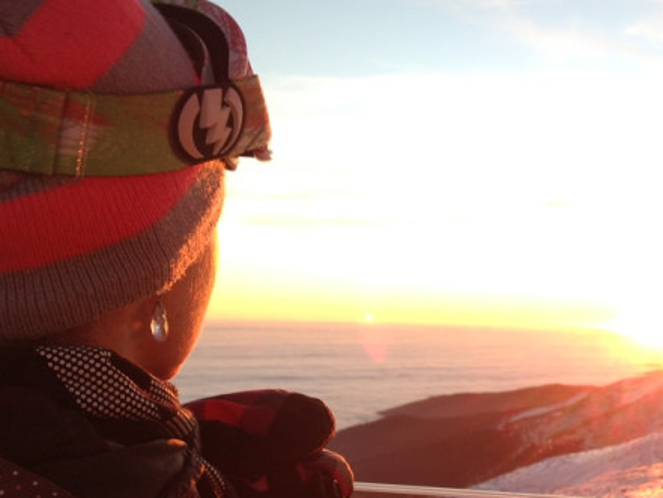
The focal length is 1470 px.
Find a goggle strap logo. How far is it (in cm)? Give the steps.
Location: (208, 122)
Edge pixels: (182, 157), (233, 86)
Size in pixels = √((233 − 182)² + (157 − 86)²) = 87 px
Physical size ≈ 5.2 cm
Depth = focal length × physical size ÷ size in pixels = 1470 × 5.2 ÷ 87 = 87.9 cm
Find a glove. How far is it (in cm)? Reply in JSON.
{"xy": [283, 473], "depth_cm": 102.7}
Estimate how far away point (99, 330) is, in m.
0.865
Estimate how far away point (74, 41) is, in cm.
82.0
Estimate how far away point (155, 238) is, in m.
0.850
